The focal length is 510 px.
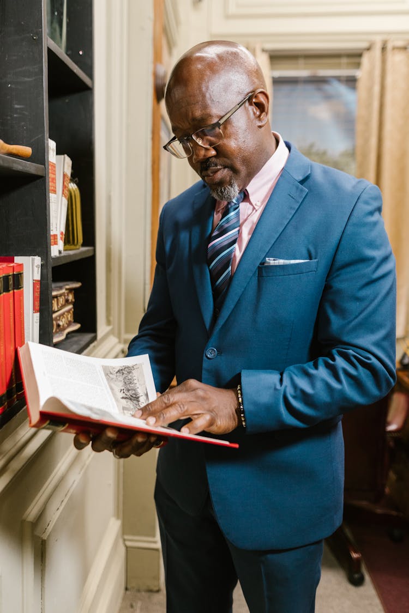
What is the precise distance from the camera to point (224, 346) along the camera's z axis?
106 cm

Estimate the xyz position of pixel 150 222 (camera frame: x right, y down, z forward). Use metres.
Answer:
(-0.21, -0.33, 2.01)

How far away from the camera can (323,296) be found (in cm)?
102

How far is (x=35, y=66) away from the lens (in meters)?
0.99

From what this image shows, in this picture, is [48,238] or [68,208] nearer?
[48,238]

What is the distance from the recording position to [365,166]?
3199 millimetres

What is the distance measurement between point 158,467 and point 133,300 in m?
0.84

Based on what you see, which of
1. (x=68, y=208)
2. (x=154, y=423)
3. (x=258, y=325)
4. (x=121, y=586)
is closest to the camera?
(x=154, y=423)

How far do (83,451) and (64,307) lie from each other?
0.44m

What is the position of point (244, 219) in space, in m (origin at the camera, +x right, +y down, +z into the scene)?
(0.09, -0.19, 1.13)

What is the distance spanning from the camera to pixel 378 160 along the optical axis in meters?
3.19

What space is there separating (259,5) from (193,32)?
1.43 feet

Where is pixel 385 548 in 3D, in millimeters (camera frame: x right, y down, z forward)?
(844, 1133, 2365)

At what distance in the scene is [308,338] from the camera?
1056 mm

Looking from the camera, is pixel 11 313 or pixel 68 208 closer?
pixel 11 313

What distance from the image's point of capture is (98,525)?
1690 mm

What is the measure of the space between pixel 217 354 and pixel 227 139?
0.45 m

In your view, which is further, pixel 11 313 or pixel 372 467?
pixel 372 467

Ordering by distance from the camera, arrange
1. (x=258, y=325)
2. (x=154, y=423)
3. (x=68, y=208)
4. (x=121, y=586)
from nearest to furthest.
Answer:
1. (x=154, y=423)
2. (x=258, y=325)
3. (x=68, y=208)
4. (x=121, y=586)

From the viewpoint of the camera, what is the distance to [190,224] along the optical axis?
47.7 inches

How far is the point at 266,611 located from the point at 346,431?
46.3 inches

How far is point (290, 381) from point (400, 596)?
1586 mm

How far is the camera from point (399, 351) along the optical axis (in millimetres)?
3322
